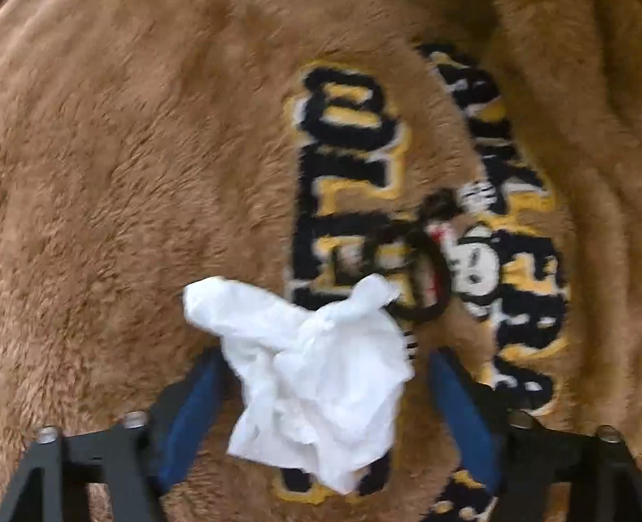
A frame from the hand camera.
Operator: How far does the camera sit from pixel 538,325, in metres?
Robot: 0.109
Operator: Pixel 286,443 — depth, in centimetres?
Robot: 8.6
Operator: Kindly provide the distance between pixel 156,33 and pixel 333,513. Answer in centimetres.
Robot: 20.8
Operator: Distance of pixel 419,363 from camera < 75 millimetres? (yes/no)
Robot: No
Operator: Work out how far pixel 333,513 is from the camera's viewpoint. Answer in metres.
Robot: 0.093
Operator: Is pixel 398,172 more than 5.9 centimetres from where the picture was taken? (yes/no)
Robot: Yes
